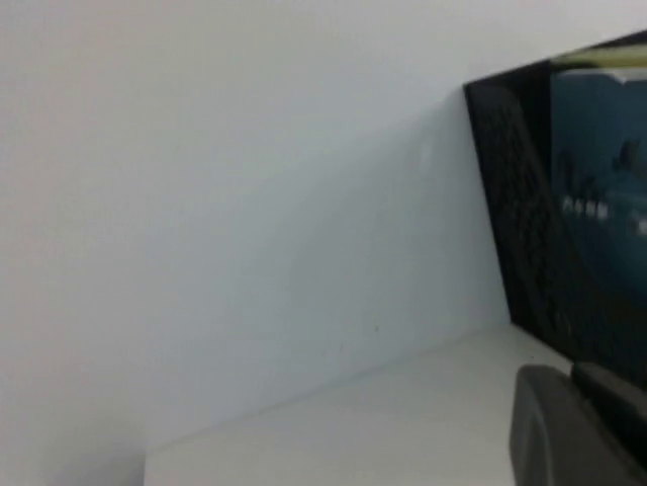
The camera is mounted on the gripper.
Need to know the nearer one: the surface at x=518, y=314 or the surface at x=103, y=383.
The surface at x=103, y=383.
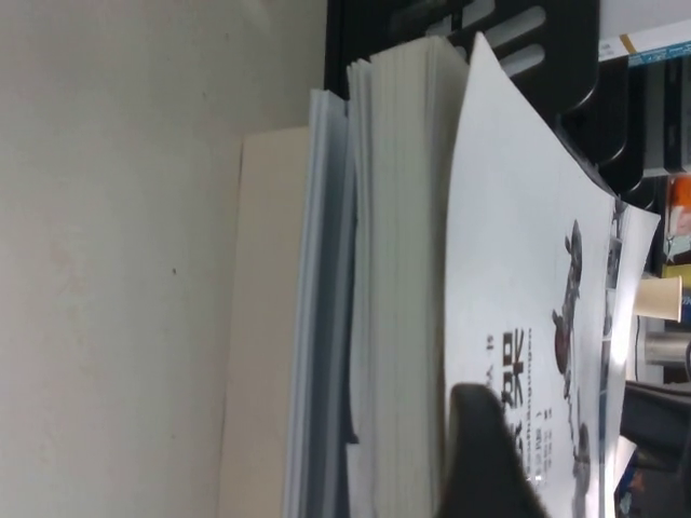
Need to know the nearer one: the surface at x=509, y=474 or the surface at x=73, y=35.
The surface at x=509, y=474.
